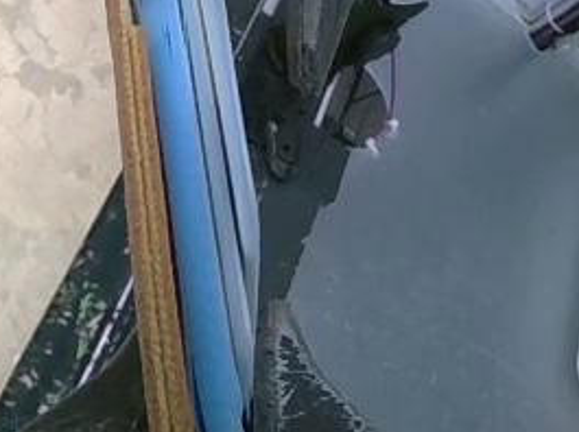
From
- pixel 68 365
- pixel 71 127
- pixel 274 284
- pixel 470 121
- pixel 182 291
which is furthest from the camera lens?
pixel 470 121

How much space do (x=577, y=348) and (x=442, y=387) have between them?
180mm

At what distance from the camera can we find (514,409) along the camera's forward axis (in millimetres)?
722

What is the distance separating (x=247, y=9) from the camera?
73.0cm

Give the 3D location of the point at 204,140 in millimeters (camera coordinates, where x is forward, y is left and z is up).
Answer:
(89, 9, 8)

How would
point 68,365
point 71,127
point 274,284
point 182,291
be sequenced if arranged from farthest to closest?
point 274,284 → point 71,127 → point 68,365 → point 182,291

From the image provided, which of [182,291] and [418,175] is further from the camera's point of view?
[418,175]

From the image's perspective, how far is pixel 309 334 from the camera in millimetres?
634

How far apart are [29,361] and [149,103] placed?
0.47 metres

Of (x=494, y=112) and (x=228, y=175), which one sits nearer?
(x=228, y=175)

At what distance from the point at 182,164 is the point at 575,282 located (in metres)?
0.80

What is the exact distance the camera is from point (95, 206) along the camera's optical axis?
1.906ft

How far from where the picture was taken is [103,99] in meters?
0.62

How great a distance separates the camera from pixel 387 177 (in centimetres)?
73.6

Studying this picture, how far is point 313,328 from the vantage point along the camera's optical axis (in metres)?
0.64

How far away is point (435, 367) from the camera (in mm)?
690

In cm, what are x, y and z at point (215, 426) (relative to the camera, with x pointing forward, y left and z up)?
(8.1, 0.7, -2.0)

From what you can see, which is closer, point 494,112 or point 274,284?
point 274,284

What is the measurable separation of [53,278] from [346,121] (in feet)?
0.96

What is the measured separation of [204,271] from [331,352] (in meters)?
0.56

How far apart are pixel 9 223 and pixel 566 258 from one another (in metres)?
0.54

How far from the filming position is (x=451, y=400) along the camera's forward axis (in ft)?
2.25

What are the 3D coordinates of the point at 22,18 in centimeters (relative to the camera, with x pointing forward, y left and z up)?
(60.1, 19.2, 14.2)
